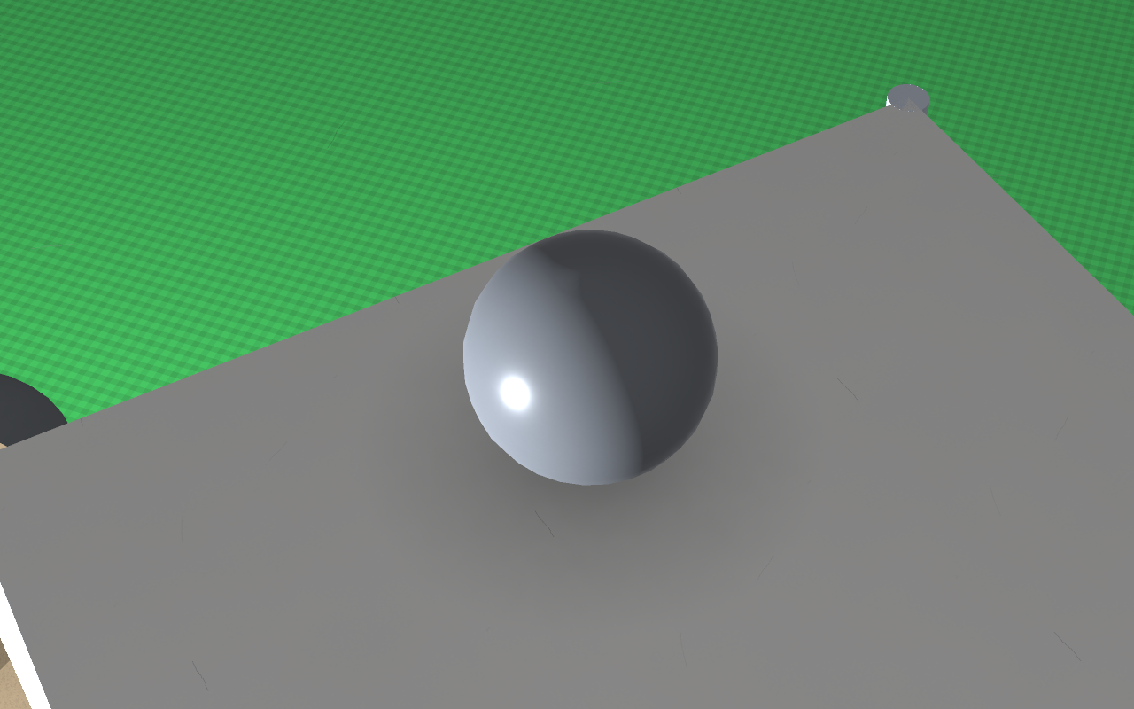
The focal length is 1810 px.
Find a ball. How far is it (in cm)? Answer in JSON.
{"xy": [590, 357], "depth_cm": 44.2}
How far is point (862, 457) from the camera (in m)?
0.49
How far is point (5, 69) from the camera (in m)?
1.47
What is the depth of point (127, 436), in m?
0.50
